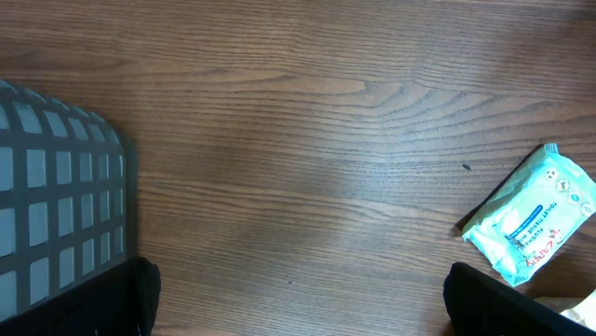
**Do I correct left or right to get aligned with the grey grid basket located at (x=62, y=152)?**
left

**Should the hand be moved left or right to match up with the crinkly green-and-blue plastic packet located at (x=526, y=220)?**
right

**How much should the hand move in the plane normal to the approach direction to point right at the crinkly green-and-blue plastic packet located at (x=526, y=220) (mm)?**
right: 212 millimetres and down: 94 millimetres

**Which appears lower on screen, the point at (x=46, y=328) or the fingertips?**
the point at (x=46, y=328)

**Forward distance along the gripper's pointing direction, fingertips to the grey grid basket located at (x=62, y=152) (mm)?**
124 millimetres

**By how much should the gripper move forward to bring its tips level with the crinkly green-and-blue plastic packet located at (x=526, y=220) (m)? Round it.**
0.16 metres

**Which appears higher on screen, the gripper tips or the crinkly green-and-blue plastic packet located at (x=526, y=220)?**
the crinkly green-and-blue plastic packet located at (x=526, y=220)

